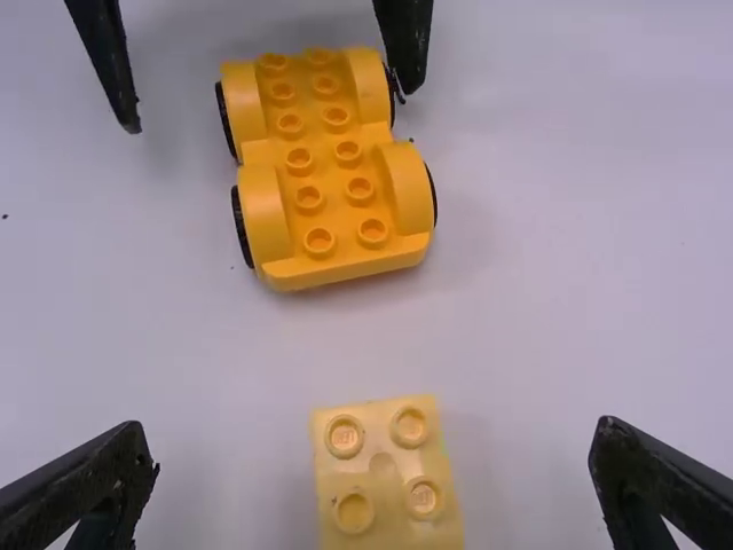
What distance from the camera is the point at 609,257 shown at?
0.520 feet

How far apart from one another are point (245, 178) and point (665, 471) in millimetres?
118

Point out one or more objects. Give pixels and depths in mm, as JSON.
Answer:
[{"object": "small pale-yellow block", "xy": [387, 479], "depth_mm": 103}]

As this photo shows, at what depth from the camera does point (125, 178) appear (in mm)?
165

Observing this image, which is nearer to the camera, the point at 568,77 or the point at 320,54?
the point at 320,54

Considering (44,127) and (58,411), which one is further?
(44,127)

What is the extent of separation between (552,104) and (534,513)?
0.161m

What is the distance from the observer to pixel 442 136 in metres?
0.182

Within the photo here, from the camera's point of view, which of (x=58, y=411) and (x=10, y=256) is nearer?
(x=58, y=411)

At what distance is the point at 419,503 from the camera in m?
0.102

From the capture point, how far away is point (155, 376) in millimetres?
132

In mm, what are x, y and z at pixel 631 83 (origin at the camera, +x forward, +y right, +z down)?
(203, 120, -90)

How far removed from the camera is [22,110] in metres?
0.179

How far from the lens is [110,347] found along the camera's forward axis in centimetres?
13.5

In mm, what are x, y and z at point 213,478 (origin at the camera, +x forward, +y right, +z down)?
(120, -41, 53)

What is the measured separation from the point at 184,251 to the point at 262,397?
58mm

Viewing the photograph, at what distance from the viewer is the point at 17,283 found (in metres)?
0.144

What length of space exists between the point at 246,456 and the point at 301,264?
0.055m
